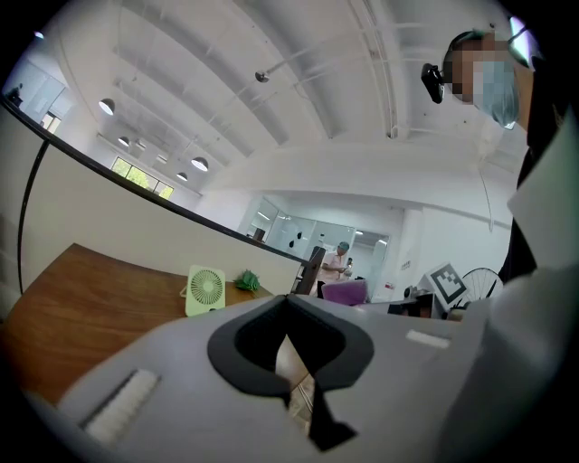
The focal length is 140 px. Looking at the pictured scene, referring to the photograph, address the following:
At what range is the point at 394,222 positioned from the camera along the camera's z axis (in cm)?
304.4

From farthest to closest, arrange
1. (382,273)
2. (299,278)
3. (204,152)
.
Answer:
(204,152) > (382,273) > (299,278)

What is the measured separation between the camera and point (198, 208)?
5.093 metres

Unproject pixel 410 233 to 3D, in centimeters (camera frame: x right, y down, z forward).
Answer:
(233.4, 8.8, 205.9)

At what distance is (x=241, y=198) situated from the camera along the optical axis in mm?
3887

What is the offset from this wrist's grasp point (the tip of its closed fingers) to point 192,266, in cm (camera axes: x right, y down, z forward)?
(-30.6, 6.5, 26.4)

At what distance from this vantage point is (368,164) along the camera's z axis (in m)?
1.982

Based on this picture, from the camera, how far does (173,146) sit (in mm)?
3586

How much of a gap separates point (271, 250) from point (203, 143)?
4.944 m

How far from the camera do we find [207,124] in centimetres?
303.0

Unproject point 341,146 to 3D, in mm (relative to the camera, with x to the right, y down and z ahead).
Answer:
(1135, -1724, 2459)

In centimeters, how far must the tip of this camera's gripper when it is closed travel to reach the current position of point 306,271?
179.9

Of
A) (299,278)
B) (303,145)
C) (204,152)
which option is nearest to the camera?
(299,278)

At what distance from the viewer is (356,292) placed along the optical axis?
18.2 centimetres

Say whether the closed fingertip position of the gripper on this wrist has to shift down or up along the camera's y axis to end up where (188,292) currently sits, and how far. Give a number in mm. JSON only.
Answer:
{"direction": "down", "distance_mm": 133}

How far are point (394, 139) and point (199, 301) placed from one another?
10.599 ft

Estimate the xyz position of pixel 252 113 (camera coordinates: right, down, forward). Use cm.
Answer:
(-81.5, -280.2, 266.5)

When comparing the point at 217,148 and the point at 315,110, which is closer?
the point at 315,110

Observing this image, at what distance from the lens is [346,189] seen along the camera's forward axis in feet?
6.711

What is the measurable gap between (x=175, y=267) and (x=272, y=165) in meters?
3.492

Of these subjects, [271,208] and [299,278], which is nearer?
[299,278]

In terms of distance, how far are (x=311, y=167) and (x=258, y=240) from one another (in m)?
1.886

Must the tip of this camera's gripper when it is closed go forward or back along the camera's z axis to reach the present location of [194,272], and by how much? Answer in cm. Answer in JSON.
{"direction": "forward", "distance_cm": 25.9}

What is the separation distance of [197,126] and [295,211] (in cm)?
422.3

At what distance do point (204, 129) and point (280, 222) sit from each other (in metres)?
4.023

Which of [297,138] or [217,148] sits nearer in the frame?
[297,138]

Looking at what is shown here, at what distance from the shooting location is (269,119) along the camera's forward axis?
2.948 meters
